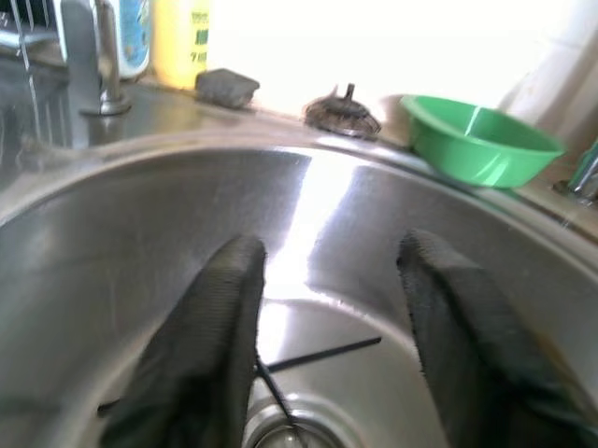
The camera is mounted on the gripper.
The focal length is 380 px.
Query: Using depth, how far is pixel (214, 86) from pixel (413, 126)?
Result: approximately 18.5 centimetres
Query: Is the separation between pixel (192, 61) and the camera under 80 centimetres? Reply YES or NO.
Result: YES
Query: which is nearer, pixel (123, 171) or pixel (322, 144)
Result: pixel (123, 171)
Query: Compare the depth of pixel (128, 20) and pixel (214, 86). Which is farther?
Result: pixel (214, 86)
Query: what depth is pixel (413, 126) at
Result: approximately 34.2 centimetres
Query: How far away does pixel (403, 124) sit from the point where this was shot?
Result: approximately 37.7 centimetres
